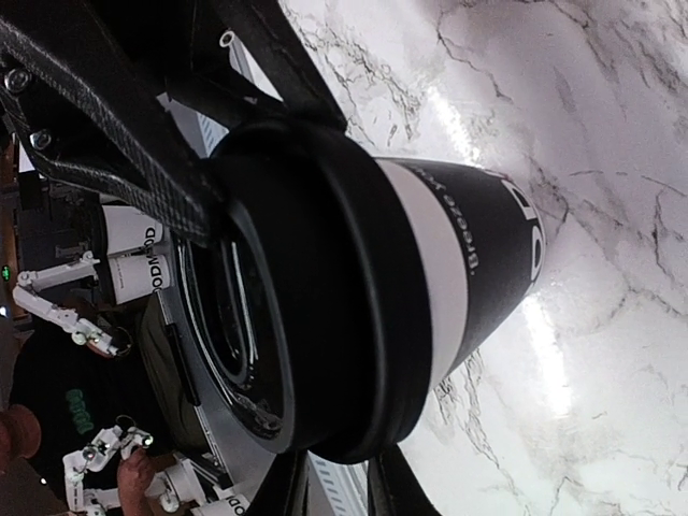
Query: The point at 355,186 — depth in inches? A rough figure will do. Leave out the unit.
Result: 3
Query: In terms of distance to the camera, which is greater: the point at 167,122 or the point at 202,91?
Result: point at 202,91
Query: Estimate the distance that separates the point at 167,122 and the point at 202,91. [inches] A rough figure will do. Leave out the unit.
Result: 3
Query: From the camera, how far is the point at 550,418 in inches? A rough figure will do. Leave out the unit.
Result: 6
